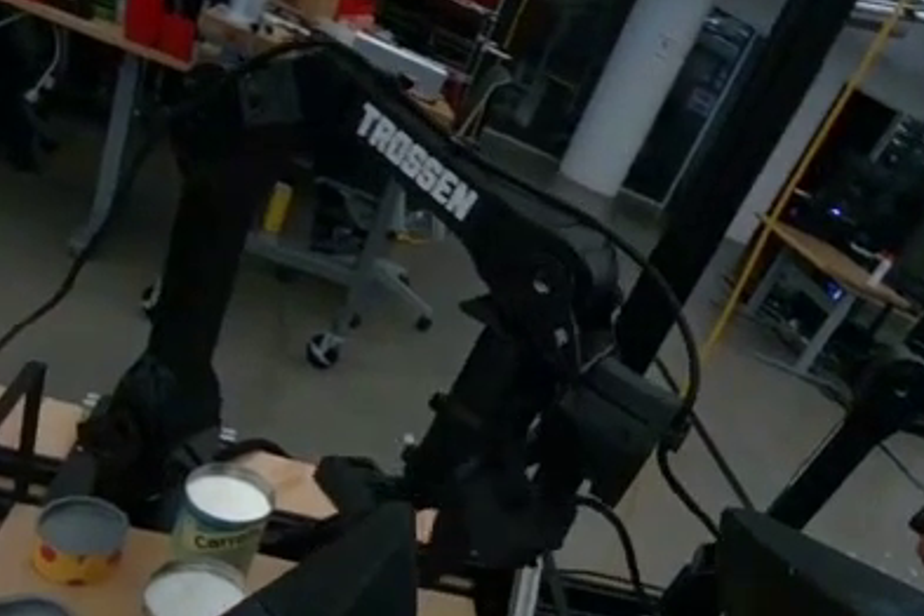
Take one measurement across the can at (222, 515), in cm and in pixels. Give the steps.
Physical size ~ 5.9 cm
Edge pixels: (181, 505), (261, 526)
Size in the image = sqrt((261 - 181)**2 + (526 - 505)**2) = 83 px
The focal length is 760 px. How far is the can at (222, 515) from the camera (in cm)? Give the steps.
Depth = focal length * physical size / size in the image = 760 * 5.9 / 83 = 54.0 cm
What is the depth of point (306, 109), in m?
0.466
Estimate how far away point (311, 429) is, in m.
2.460
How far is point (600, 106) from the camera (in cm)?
526.3
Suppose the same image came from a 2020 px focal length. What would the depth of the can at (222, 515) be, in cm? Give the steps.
Depth = focal length * physical size / size in the image = 2020 * 5.9 / 83 = 143.6 cm
